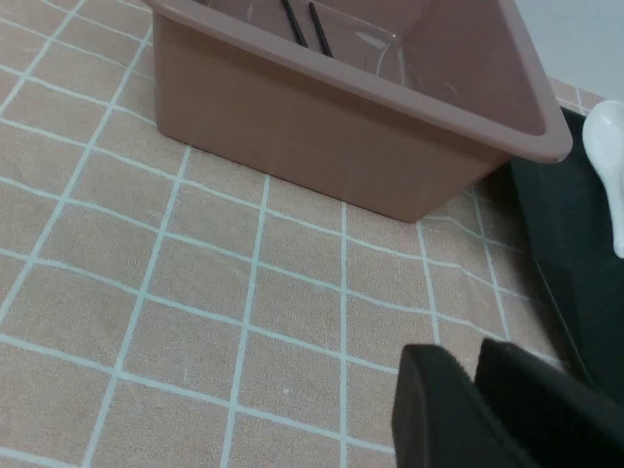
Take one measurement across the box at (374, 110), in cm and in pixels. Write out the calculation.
Physical span ≈ 20.4 cm
Opposite edges: (155, 110), (560, 110)
Apparent span = 560 − 155 = 405 px
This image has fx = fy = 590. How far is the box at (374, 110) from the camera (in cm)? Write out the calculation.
Depth = focal length × physical span ÷ apparent span = 590 × 20.4 ÷ 405 = 29.7 cm
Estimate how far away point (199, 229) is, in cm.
28.3
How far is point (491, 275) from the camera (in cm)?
33.5
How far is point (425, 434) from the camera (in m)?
0.09
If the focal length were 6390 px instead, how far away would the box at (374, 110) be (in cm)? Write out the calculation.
Depth = focal length × physical span ÷ apparent span = 6390 × 20.4 ÷ 405 = 321.9 cm
